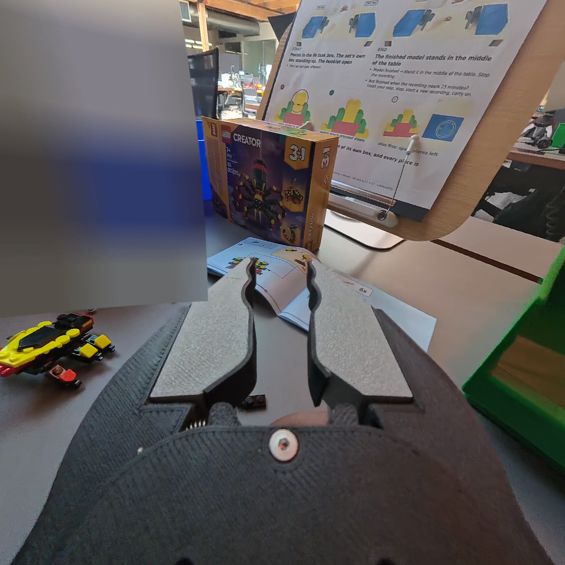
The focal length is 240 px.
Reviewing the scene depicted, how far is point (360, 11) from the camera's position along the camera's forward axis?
0.294 meters

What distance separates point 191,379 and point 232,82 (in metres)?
6.428

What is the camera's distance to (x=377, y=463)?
47mm

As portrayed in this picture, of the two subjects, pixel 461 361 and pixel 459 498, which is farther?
pixel 461 361

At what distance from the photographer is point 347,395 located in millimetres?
65

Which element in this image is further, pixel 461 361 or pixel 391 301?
pixel 391 301

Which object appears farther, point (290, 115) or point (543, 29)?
point (290, 115)

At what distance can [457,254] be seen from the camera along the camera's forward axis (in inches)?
14.09

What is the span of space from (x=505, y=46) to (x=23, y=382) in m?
0.508

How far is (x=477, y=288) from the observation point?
0.980 feet

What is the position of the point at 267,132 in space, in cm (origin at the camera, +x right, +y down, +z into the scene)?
(-1.7, -16.9, 26.7)

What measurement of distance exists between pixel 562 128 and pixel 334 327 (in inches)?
78.59

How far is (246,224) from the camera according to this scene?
1.212 feet

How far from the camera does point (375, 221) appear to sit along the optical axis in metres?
0.293

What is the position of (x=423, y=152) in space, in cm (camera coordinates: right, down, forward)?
(15.8, -14.6, 26.7)

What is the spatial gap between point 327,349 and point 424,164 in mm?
284

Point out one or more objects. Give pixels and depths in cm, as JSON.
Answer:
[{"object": "half-built model", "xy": [52, 344], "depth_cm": 17.2}]

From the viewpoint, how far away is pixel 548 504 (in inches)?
5.57
